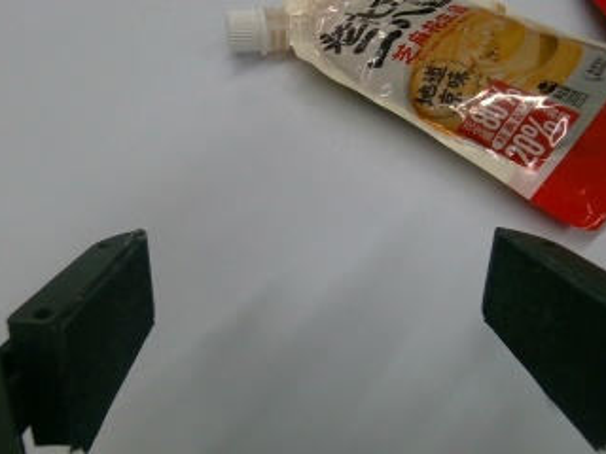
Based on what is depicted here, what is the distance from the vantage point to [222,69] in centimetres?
19.0

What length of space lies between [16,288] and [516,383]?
16.9 centimetres

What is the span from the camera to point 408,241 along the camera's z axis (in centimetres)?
14.3

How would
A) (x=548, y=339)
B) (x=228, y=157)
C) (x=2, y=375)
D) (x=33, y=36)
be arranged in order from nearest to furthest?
(x=2, y=375), (x=548, y=339), (x=228, y=157), (x=33, y=36)

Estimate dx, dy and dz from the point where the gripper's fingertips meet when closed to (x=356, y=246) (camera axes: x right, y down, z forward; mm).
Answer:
(17, -1, 30)

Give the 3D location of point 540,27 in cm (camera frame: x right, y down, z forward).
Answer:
(9.5, -8.0, 17.0)

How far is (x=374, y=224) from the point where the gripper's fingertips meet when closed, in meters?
0.041

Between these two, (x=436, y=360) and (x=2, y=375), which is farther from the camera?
(x=436, y=360)

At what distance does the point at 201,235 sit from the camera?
149mm

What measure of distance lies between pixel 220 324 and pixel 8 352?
0.248 feet

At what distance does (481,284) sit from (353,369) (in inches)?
1.95

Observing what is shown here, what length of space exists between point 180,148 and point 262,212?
0.049m

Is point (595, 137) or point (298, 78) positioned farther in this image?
point (298, 78)

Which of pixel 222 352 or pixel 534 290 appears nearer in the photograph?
pixel 534 290

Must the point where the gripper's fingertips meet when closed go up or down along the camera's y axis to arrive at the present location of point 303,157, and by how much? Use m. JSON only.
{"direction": "up", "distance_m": 0.035}

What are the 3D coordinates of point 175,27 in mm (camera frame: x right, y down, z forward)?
(-66, -103, 208)

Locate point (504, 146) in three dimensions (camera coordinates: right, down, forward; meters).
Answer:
(0.069, -0.028, 0.146)

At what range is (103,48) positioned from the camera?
0.671 ft

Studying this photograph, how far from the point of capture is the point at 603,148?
0.139 m

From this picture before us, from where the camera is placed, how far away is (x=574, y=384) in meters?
0.073

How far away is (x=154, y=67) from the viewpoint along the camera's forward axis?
0.638 ft

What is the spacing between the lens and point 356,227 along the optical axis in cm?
14.7

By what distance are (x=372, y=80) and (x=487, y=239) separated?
2.95 inches

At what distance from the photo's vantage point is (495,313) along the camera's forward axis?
95 millimetres

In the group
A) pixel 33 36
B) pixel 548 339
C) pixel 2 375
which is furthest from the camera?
pixel 33 36

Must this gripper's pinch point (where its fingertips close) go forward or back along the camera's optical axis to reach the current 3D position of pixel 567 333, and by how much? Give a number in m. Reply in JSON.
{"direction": "back", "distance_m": 0.039}
